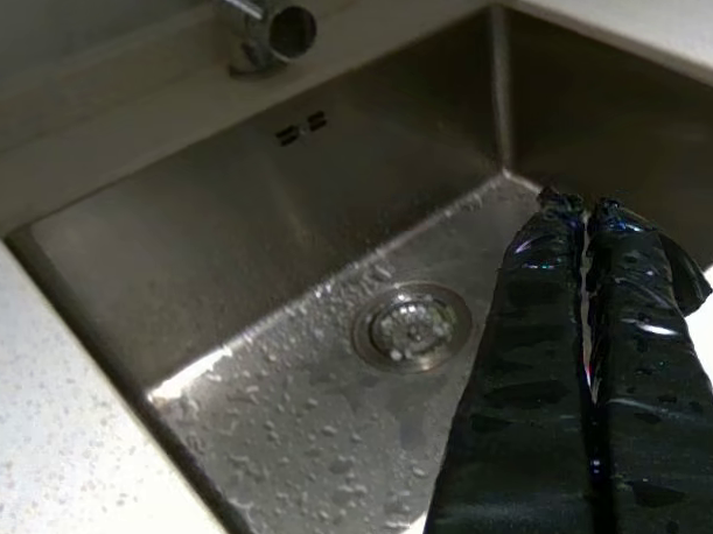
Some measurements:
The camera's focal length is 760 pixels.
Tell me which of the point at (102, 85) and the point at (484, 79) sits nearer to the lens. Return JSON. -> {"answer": "point at (102, 85)"}
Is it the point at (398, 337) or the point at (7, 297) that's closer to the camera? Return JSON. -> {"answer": "point at (7, 297)"}
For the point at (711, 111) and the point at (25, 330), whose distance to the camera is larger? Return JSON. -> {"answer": "point at (711, 111)"}
